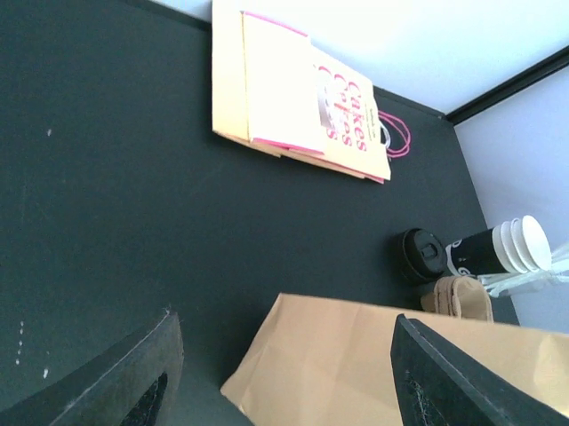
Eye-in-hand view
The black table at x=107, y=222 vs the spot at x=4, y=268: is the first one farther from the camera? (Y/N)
Y
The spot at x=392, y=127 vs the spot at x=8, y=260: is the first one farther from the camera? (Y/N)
Y
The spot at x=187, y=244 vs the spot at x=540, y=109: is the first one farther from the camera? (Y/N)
N
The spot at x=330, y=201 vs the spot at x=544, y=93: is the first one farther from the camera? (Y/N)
N
